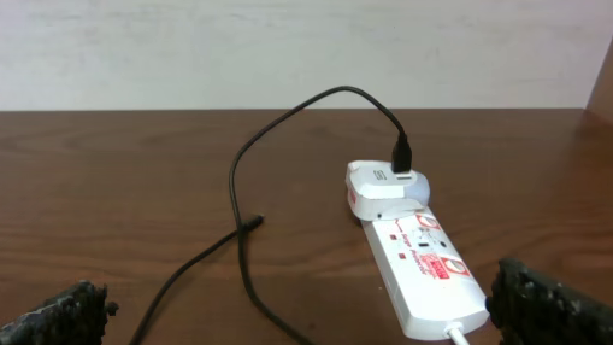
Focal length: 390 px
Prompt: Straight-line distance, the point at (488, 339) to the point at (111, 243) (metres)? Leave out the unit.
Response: 0.312

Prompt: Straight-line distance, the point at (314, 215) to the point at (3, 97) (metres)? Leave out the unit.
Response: 0.519

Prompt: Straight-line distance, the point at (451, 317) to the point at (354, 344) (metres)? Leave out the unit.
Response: 0.067

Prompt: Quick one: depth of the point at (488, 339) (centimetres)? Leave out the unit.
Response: 28.0

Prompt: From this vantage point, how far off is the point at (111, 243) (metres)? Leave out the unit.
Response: 0.342

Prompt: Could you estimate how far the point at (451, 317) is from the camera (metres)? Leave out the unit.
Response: 0.268

